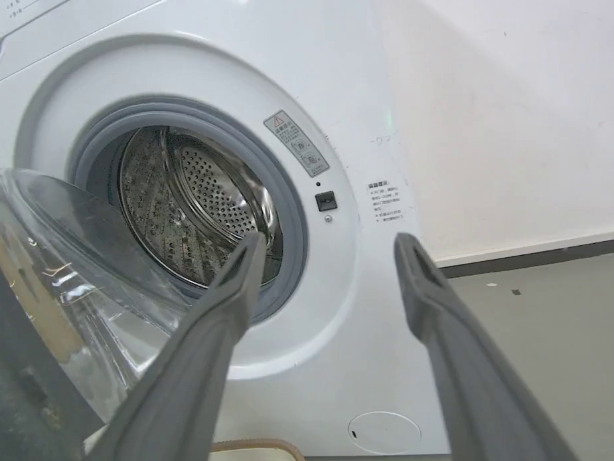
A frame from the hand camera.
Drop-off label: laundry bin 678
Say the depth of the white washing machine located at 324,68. About 11.8 inches
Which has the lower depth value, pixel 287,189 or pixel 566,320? Pixel 287,189
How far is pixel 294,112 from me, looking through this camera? About 13.5 inches
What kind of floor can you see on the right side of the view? A plain grey floor
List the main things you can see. Washing machine, gripper fingers, wall, floor, rim of a light-coloured container
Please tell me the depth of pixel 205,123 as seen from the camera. About 14.5 inches
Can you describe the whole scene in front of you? A white front-loading washing machine stands with its round door open, showing an empty-looking metal drum. Two grey gripper fingers reach in from the bottom of the view. To the right there is a white wall with a dark strip along its base and a grey floor.
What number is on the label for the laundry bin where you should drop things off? The laundry bin's number is 678.
